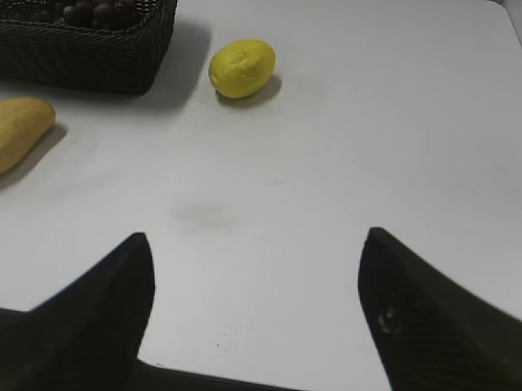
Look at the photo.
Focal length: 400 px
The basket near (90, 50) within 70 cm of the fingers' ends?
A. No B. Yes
B. Yes
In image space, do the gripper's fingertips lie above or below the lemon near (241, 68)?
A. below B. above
A. below
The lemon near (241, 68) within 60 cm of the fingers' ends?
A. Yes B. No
A. Yes
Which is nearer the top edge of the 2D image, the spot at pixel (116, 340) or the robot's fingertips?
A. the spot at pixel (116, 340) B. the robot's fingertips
B. the robot's fingertips
